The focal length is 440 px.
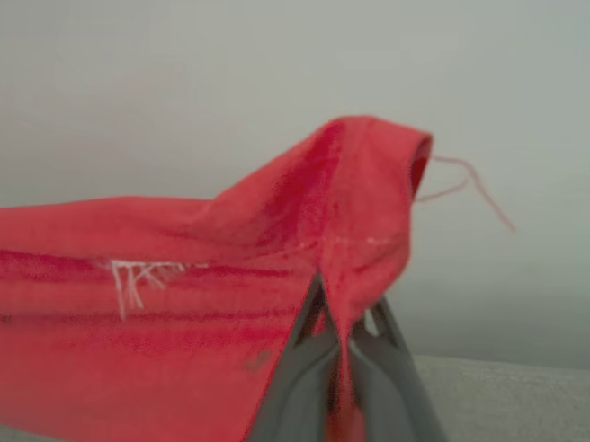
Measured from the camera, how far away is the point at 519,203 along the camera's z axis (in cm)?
27.4

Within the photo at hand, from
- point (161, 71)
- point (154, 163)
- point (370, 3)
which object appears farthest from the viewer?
point (154, 163)

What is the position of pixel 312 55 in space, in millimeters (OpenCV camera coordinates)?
(10, -88, 242)

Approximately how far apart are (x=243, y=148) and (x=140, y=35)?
8.3cm

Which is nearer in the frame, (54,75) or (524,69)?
(524,69)

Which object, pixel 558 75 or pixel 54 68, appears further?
pixel 54 68

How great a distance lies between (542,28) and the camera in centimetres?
20.7

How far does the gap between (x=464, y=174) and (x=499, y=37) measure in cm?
8.3

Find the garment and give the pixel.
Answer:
[65,331]

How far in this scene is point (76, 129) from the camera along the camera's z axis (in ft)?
1.007

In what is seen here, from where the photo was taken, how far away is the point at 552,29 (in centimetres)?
20.6

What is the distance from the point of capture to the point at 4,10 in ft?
0.856

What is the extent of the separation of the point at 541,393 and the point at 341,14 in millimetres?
221

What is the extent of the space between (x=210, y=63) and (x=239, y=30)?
2.6cm

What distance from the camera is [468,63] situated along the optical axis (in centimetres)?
22.6

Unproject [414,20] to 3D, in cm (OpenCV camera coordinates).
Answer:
(5.9, -9.9, 21.9)

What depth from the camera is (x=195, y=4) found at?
0.237 meters

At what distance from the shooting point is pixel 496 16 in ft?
0.686
